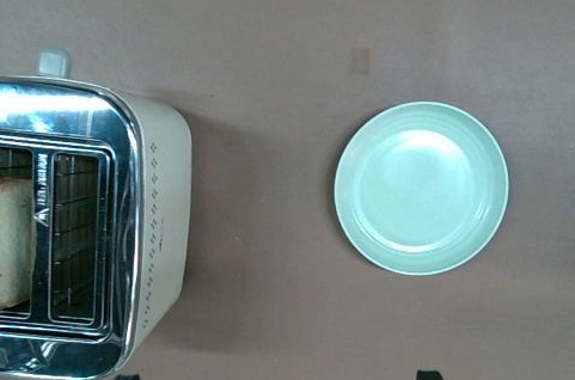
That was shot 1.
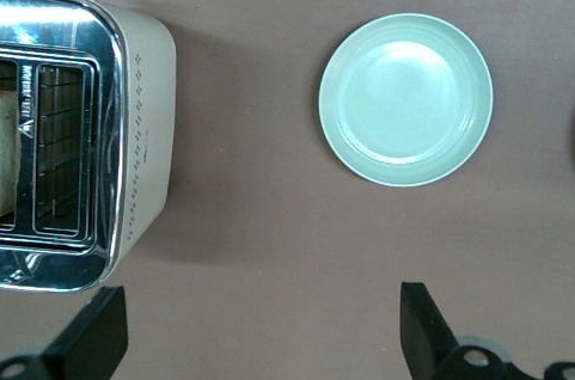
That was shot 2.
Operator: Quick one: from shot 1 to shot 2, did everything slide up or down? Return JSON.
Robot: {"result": "up"}
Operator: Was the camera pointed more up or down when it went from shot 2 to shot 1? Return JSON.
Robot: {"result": "up"}
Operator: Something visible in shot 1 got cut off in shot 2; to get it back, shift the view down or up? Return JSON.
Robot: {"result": "up"}
